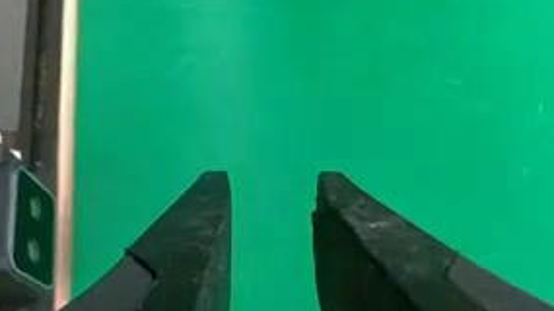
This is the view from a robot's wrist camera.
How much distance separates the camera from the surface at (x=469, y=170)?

Depth: 295 mm.

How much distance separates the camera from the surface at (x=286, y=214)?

Depth: 284 mm.

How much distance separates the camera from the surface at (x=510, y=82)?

Depth: 315 mm.

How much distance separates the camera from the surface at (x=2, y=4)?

Depth: 1330 mm.

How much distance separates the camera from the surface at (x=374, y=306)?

Depth: 81 mm.

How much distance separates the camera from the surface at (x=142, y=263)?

Depth: 73 mm.

